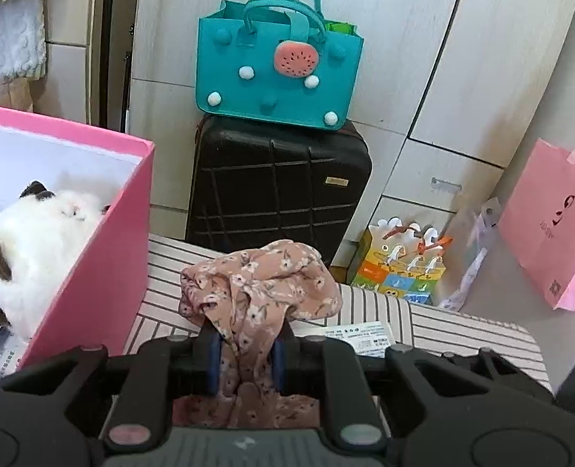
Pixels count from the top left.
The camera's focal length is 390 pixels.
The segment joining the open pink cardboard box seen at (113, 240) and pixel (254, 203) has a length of 0.650 meters.
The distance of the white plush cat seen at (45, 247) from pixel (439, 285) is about 1.141 meters.
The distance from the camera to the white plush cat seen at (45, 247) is 0.146 meters.
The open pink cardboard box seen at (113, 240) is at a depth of 0.146 meters.
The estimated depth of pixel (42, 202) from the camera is 0.155 meters.
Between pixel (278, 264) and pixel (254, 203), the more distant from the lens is pixel (254, 203).
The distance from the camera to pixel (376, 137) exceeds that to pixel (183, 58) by 0.144 meters.
